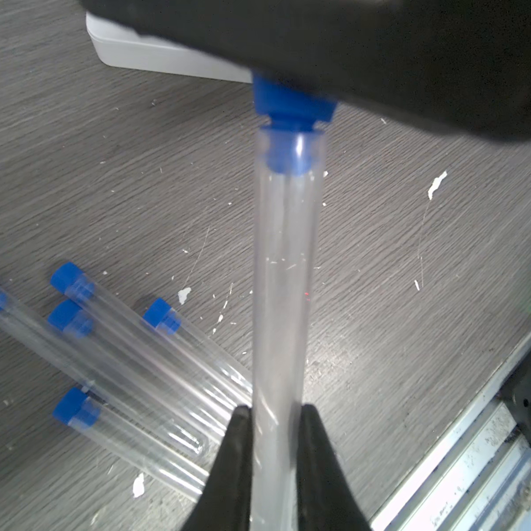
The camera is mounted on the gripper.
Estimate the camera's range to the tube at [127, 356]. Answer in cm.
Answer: Around 18 cm.
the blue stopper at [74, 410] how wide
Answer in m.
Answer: I'd say 0.02 m.
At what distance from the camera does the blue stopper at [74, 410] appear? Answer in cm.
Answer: The blue stopper at [74, 410] sits about 17 cm away.
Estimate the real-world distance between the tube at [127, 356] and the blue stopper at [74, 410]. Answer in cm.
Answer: Looks like 4 cm.
